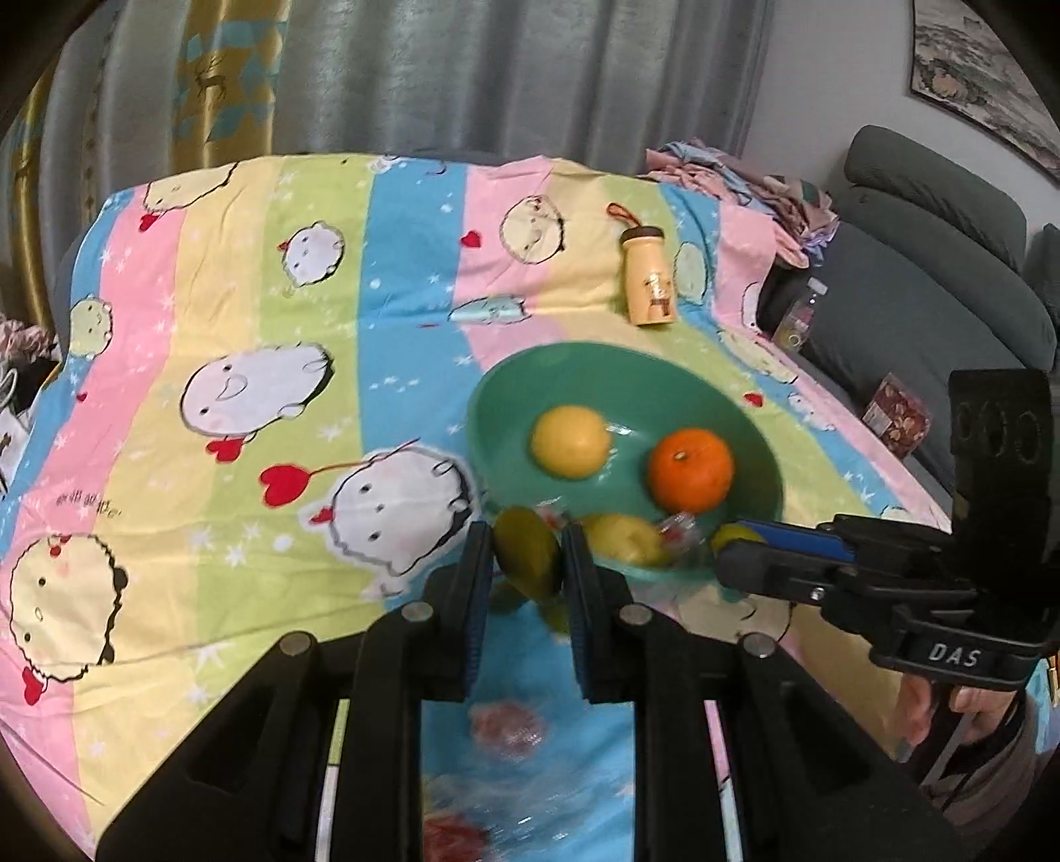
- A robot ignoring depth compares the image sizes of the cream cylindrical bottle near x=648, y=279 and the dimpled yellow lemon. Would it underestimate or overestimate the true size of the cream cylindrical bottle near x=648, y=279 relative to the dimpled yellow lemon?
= underestimate
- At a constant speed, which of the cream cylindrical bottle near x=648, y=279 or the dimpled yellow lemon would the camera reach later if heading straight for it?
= the cream cylindrical bottle
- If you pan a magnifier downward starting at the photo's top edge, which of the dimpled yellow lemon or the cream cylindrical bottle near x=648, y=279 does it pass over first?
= the cream cylindrical bottle
